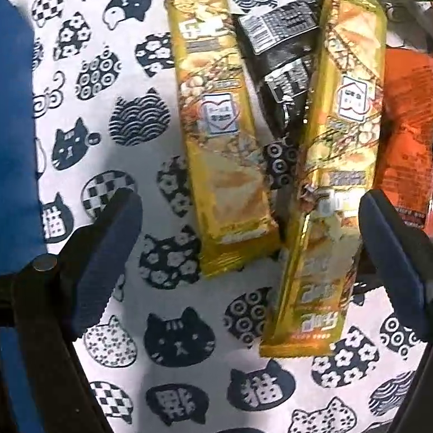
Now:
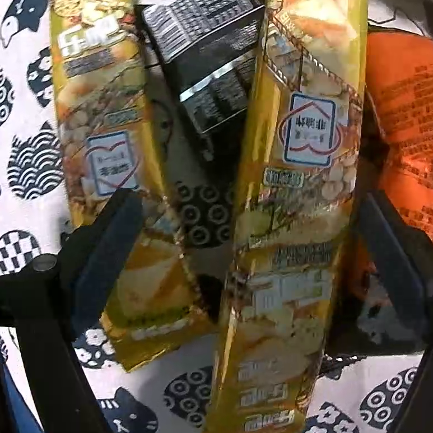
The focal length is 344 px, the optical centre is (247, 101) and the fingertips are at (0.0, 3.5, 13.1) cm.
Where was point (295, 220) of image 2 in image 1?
[343, 154]
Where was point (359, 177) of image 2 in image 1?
[380, 134]
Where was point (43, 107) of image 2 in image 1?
[150, 77]
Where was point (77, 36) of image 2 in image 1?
[193, 26]
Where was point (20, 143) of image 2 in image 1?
[125, 102]
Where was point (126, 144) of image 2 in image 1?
[230, 102]
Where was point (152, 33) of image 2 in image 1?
[246, 33]
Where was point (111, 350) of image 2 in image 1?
[187, 269]
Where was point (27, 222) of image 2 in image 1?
[125, 163]
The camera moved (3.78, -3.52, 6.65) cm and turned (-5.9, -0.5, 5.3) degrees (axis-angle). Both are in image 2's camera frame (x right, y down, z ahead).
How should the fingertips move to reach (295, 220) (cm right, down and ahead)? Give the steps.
Same point in image 1: (343, 154)
Lens distortion: small
Without the rotation = (343, 154) rotated by (5.9, 0.5, -5.3) degrees = (348, 109)
Shift in y = 109 - 220 = -111 px
Pixels from centre = 109 - 101 = 8 px
Depth = (focal length * move down - pixels from centre * move ahead) / shift = (344 * (-3.52) - 8 * 6.65) / (-111) = (-1210.88 - 53.2) / (-111) = -1264.08 / (-111) = 11.4 cm
Right of the camera ≈ 1.7 cm
Down from the camera ≈ 4.2 cm
Offset = (right, down, depth) - fingertips = (1.7, 4.2, 11.4) - (0.0, 3.5, 13.1) = (1.7, 0.7, -1.7) cm
Would closing now pinch that exact spot? yes
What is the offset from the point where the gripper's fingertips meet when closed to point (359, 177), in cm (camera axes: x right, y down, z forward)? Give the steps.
Same point in image 1: (380, 134)
Lens distortion: small
Without the rotation = (380, 134) rotated by (5.9, 0.5, -5.3) degrees = (384, 86)
Shift in y = 86 - 177 = -91 px
Pixels from centre = 86 - 101 = -15 px
Depth = (focal length * move down - pixels from centre * move ahead) / shift = (344 * (-3.52) - (-15) * 6.65) / (-91) = (-1210.88 - (-99.75)) / (-91) = -1111.13 / (-91) = 12.2 cm
Right of the camera ≈ 4.2 cm
Down from the camera ≈ 2.9 cm
Offset = (right, down, depth) - fingertips = (4.2, 2.9, 12.2) - (0.0, 3.5, 13.1) = (4.2, -0.6, -0.9) cm
Would closing now pinch that exact spot? maybe
